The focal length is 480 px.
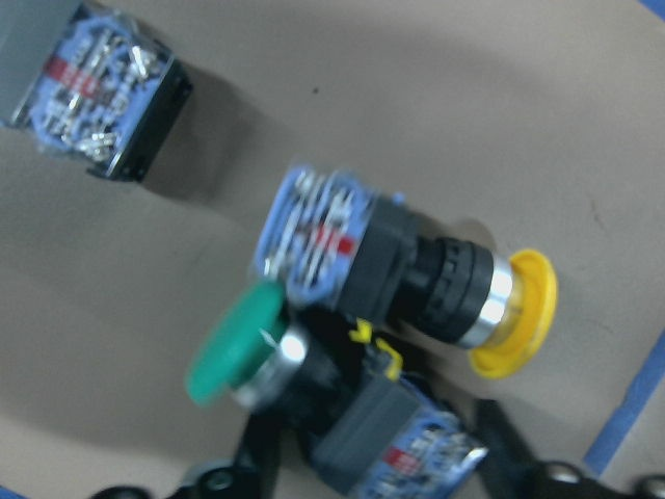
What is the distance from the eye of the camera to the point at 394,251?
0.117m

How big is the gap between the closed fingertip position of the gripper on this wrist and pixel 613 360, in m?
0.086

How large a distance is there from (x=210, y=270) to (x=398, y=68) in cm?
8.3

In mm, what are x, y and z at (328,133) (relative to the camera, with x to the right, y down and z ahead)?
(-2, -36, 145)

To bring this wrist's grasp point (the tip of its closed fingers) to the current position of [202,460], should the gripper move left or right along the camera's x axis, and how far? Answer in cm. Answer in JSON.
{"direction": "left", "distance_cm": 5.4}

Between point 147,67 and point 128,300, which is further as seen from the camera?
point 128,300

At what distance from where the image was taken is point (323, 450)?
117mm

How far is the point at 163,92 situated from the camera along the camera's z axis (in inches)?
4.55

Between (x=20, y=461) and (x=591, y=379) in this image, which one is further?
(x=591, y=379)

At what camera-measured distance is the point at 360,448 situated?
116 millimetres

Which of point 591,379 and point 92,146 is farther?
point 591,379

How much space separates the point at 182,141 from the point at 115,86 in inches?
1.24

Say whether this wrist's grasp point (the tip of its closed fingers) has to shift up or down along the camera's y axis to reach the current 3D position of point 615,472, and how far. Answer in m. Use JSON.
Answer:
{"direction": "down", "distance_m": 0.021}

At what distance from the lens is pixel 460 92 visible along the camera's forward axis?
0.490 ft

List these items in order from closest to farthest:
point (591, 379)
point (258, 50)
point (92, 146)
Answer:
point (92, 146) < point (258, 50) < point (591, 379)

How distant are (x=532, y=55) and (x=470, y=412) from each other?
0.117 m

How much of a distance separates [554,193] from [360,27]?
81 mm

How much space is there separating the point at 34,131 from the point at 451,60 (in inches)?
4.52

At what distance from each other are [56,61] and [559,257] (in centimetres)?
15.2

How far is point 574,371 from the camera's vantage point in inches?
6.49

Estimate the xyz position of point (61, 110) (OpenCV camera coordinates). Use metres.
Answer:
(-0.061, -0.031, 0.107)

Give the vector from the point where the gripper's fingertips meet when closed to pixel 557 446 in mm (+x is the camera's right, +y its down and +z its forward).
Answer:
(65, 10, 7)

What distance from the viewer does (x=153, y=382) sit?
146 mm

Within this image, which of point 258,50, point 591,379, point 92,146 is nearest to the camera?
point 92,146

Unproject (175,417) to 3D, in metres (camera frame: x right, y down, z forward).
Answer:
(-0.049, 0.051, 0.148)

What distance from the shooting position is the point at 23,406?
142 millimetres

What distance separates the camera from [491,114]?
0.151 meters
